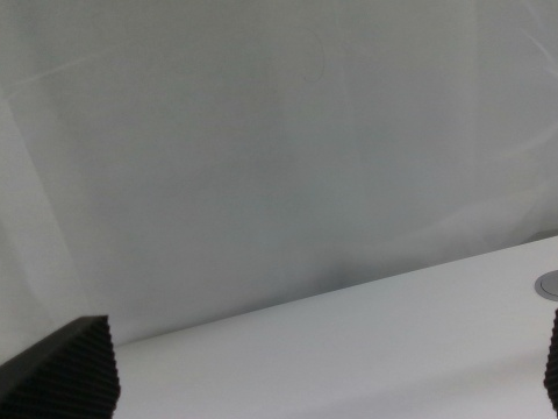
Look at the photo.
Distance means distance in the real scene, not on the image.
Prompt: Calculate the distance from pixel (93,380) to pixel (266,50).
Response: Close to 18.7 in.

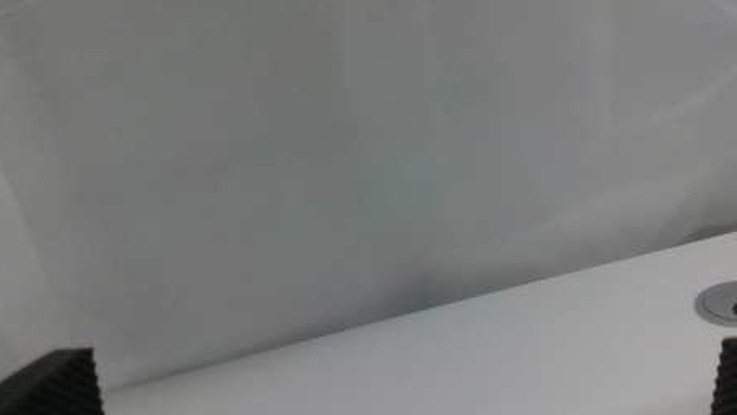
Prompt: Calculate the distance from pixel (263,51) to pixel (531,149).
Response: Close to 9.0 in.

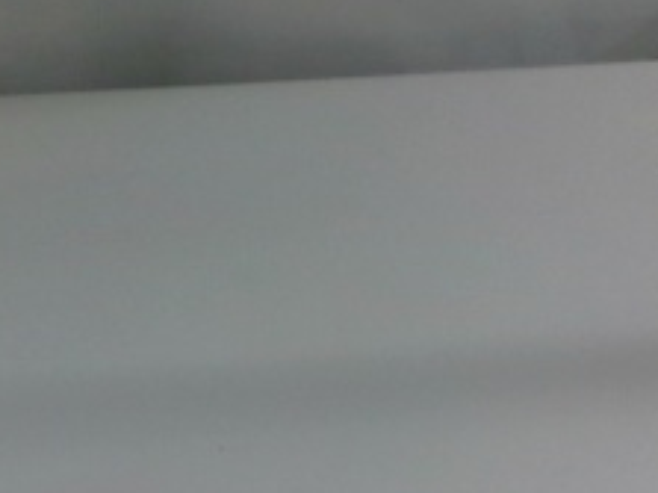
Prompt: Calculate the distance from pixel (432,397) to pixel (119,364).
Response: Close to 3.9 in.

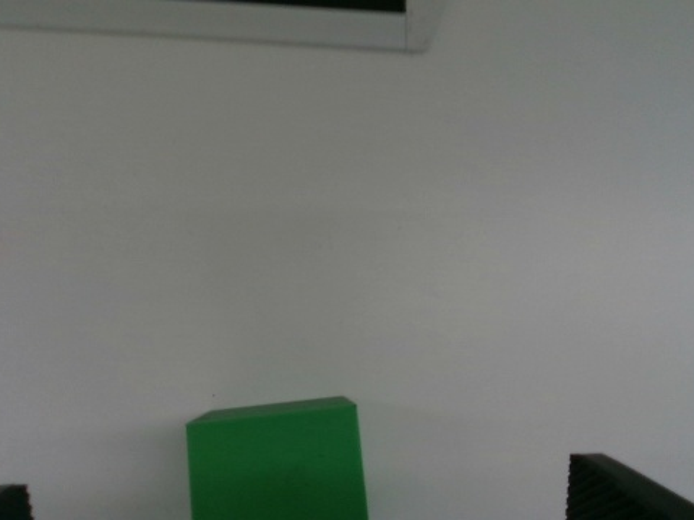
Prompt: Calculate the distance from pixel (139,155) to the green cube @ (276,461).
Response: Close to 4.9 in.

